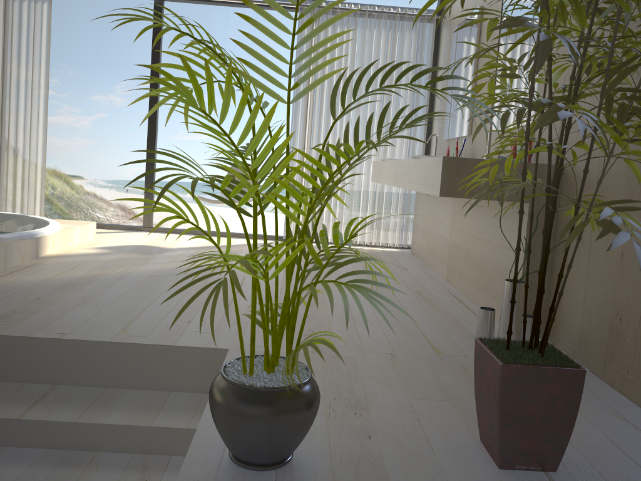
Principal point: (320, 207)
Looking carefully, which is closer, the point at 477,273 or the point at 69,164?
the point at 477,273

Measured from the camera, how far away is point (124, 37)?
14.1m

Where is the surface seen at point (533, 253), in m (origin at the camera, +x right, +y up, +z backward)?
(0.94, -0.20, -2.44)

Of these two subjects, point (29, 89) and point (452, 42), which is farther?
point (29, 89)

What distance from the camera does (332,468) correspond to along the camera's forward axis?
4.18ft

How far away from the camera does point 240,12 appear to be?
48.6 ft

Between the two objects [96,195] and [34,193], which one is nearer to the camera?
[34,193]

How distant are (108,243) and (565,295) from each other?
10.5 feet

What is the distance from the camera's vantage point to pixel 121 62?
14.1 metres

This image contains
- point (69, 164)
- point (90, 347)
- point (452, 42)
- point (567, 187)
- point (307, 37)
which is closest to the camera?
point (307, 37)

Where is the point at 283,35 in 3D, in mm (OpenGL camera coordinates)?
(-1005, 4633, -14946)

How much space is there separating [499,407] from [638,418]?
701 mm

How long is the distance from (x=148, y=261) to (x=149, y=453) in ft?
6.41

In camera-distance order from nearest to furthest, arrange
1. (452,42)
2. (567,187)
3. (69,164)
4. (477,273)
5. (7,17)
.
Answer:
(567,187) → (477,273) → (452,42) → (7,17) → (69,164)

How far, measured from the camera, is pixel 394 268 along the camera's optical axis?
13.1ft

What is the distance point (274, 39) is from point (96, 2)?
14498mm

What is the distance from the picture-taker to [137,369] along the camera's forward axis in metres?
2.02

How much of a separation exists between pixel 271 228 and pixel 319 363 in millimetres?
13437

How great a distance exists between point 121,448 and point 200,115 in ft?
3.97

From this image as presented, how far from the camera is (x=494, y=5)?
11.5 feet

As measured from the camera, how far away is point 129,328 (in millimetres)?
2186

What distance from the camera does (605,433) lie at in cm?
156

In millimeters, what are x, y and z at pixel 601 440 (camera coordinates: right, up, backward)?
(770, -638, -1516)
